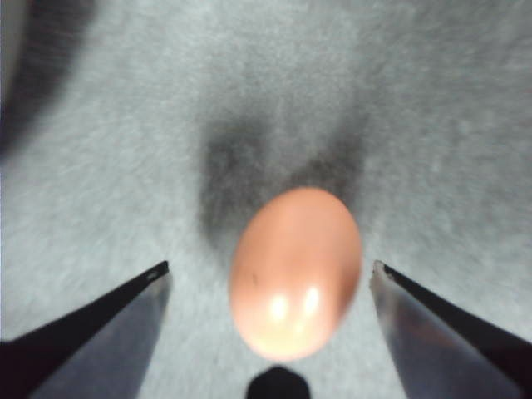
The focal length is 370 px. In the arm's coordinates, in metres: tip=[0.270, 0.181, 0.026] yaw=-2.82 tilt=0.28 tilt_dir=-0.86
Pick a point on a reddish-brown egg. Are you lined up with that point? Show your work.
Reddish-brown egg: at (297, 271)
Where the gripper would land: (272, 270)
Gap right in the image ≈ 0.010 m
Gap up in the image ≈ 0.007 m
Image right, in the arm's axes = (cos(yaw), sin(yaw)) = (cos(-2.82), sin(-2.82)) = (-0.949, -0.316)
Image up, in the arm's axes = (-sin(yaw), cos(yaw)) = (0.316, -0.949)
Move = gap right × image right + gap up × image up = 0.010 × (-0.949, -0.316) + 0.007 × (0.316, -0.949) = (-0.007, -0.010) m
New position = tip + move = (0.270, 0.181) + (-0.007, -0.010) = (0.263, 0.171) m
Length of the move = √((-0.007)² + (-0.010)²) = 0.012 m
Lined up (within 0.02 m)? 0.012 < 0.02, so yes
